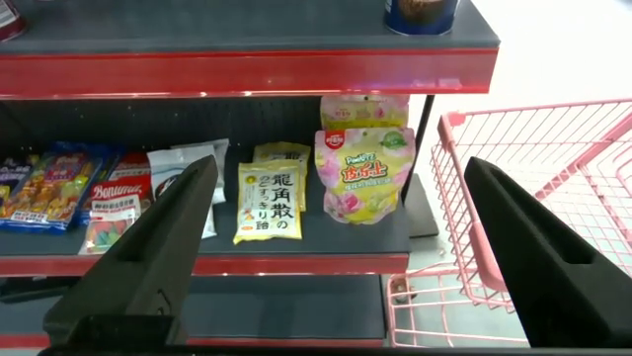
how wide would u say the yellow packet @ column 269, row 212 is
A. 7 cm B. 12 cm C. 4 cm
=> B
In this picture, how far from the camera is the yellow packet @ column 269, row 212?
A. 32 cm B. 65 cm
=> B
